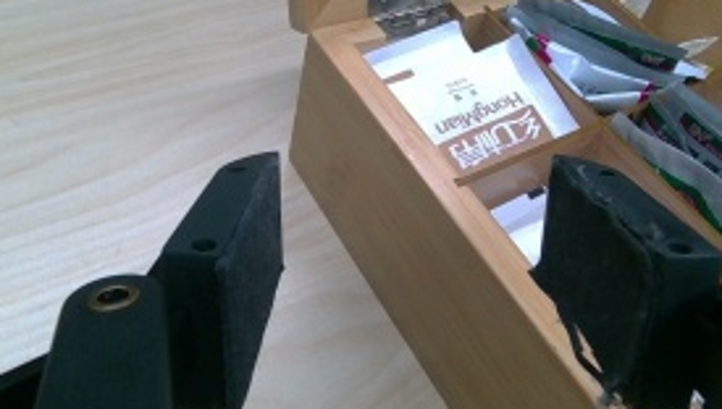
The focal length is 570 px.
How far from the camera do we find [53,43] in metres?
0.277

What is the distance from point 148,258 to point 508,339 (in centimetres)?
13.8

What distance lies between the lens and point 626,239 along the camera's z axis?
0.078 m

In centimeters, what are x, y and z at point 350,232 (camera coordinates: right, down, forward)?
(-0.4, 1.1, 23.1)

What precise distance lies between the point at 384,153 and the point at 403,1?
72 mm

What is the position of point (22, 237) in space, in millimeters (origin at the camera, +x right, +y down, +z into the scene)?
(-128, 12, 217)

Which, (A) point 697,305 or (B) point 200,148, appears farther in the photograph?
(B) point 200,148

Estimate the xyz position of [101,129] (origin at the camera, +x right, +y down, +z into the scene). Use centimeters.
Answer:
(-11.5, -3.3, 25.2)

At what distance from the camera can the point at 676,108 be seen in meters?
0.210

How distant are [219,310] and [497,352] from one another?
0.388 feet

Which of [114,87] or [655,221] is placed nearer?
[655,221]

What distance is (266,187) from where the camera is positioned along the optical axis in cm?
9.5

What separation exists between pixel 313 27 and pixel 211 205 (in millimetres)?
138

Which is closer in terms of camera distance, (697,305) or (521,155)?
(697,305)

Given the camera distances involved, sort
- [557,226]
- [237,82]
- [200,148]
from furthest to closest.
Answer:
[237,82] > [200,148] > [557,226]

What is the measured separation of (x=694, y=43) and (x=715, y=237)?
139 mm

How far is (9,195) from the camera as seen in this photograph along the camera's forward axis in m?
0.226

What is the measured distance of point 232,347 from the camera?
0.076 m

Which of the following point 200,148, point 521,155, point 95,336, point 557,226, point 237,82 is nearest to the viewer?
point 95,336

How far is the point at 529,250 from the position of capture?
0.195m

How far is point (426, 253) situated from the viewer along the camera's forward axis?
18.7 centimetres

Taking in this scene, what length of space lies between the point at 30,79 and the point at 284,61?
12.0 cm

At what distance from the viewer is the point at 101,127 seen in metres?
0.253
